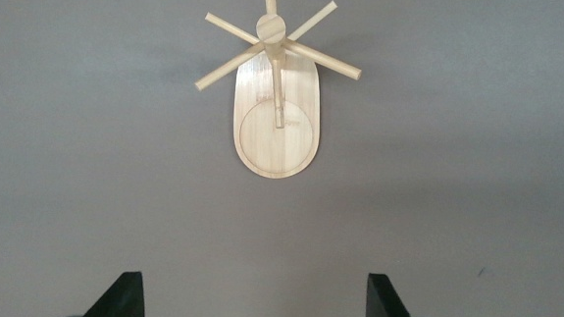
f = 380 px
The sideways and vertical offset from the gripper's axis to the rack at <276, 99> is 7 millimeters right and 99 millimeters up.
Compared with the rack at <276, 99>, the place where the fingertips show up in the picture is lower.
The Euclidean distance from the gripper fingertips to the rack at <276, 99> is 305 millimeters.
